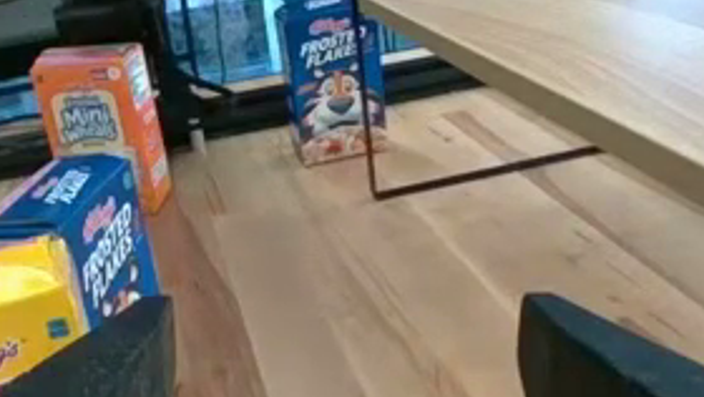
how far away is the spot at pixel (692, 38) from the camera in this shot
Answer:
~34 centimetres
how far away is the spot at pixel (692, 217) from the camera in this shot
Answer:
~52 centimetres
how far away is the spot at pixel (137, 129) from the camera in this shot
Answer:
~57 centimetres
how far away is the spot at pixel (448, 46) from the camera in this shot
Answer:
~39 centimetres
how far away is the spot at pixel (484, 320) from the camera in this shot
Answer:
~44 centimetres
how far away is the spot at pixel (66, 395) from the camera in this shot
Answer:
~7 centimetres
